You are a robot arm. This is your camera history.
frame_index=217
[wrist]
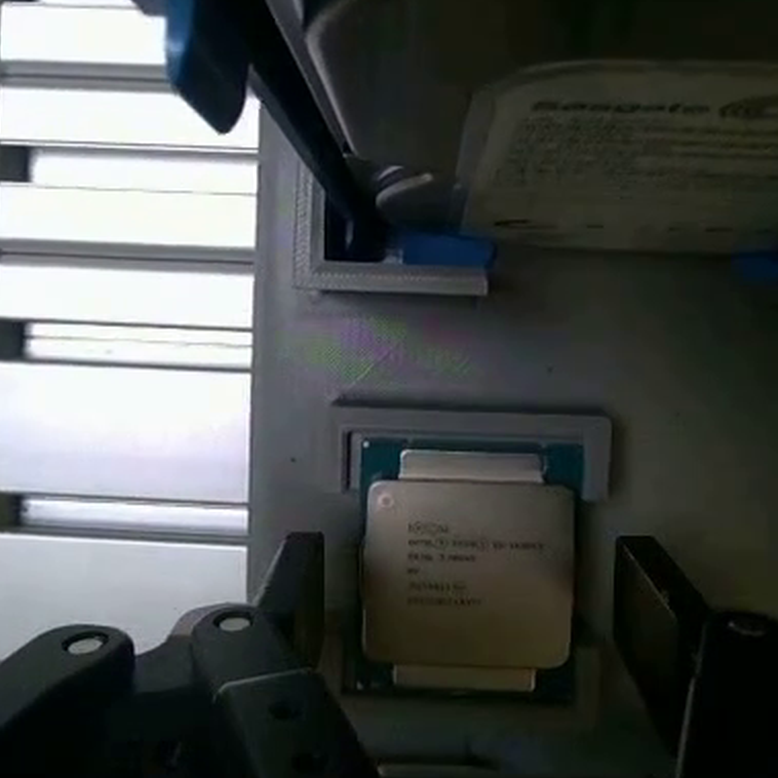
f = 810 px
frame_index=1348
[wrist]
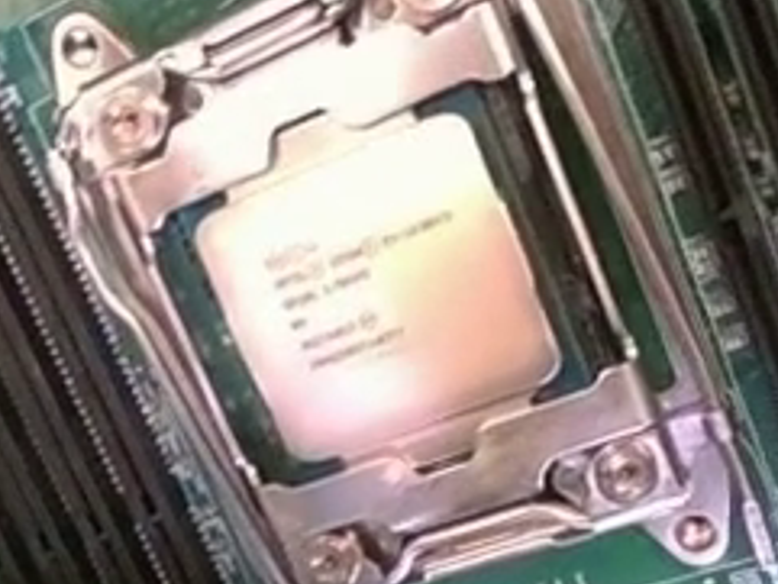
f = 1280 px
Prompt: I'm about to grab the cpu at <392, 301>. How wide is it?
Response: 4.3 centimeters.

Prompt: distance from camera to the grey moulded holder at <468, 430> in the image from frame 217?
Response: 16.1 centimeters.

